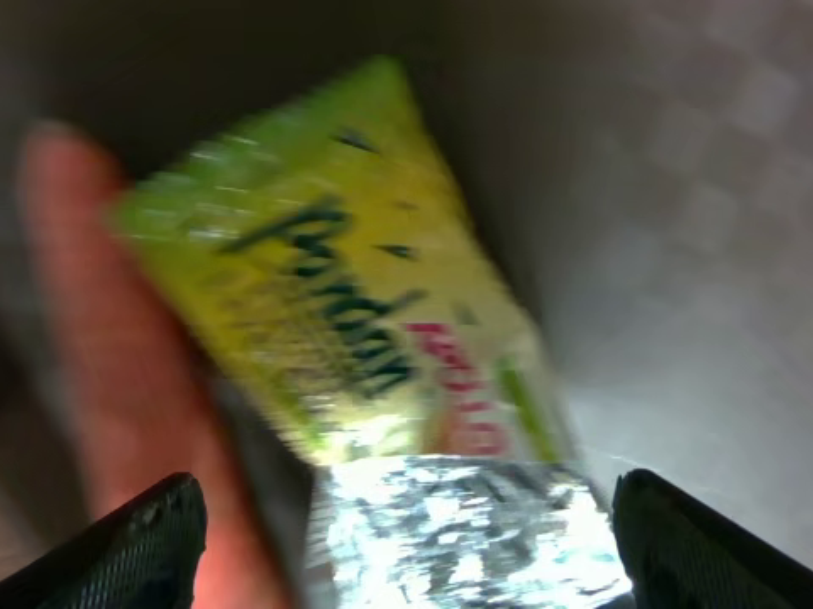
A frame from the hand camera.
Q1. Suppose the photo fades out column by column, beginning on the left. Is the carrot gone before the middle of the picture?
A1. Yes

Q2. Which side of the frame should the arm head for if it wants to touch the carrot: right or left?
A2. Left

